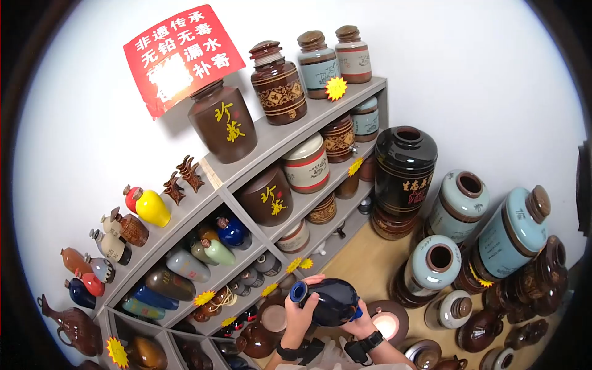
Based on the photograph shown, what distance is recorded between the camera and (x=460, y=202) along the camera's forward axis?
2.417 ft

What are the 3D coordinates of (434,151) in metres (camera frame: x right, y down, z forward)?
(0.739, -0.211, 0.868)

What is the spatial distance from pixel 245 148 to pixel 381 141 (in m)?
0.778

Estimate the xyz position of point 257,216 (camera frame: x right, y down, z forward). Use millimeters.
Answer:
(-199, 120, 803)

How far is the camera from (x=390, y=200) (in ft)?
3.893

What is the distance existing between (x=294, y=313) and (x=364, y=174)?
1.243 m

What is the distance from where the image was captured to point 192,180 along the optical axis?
57.3cm

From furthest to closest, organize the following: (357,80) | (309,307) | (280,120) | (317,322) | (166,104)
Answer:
(357,80) → (280,120) → (166,104) → (317,322) → (309,307)

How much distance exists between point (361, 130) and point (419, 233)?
948 millimetres

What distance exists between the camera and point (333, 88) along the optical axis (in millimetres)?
764

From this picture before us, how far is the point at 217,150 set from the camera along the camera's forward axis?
2.097ft

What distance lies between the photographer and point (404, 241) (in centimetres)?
149.9

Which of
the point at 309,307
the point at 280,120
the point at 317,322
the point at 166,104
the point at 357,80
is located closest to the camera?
the point at 309,307

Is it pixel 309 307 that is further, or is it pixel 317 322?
pixel 317 322

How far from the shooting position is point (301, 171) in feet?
2.889

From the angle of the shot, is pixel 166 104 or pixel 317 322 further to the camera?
pixel 166 104

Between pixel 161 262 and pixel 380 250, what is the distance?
1587 mm

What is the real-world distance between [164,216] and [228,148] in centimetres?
34.8

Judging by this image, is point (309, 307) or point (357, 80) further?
point (357, 80)

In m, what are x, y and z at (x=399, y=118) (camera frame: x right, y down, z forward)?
(0.659, -0.479, 1.119)

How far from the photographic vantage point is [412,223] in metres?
1.267

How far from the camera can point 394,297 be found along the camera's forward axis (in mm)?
1041

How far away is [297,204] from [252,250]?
331 mm
